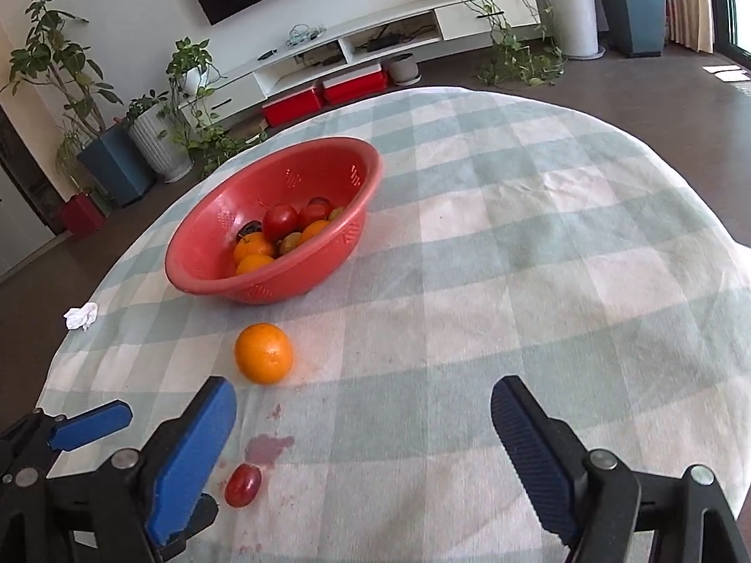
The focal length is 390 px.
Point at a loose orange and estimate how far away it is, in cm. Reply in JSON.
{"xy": [264, 353], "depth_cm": 22.5}
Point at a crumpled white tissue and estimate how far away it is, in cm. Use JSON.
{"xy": [81, 317], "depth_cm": 38.1}
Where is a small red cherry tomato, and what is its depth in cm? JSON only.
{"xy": [243, 485], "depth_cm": 18.1}
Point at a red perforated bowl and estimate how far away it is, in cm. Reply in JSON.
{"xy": [260, 282], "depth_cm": 24.8}
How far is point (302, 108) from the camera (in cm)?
206.6
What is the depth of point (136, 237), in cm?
190.3
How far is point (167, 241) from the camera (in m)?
0.457
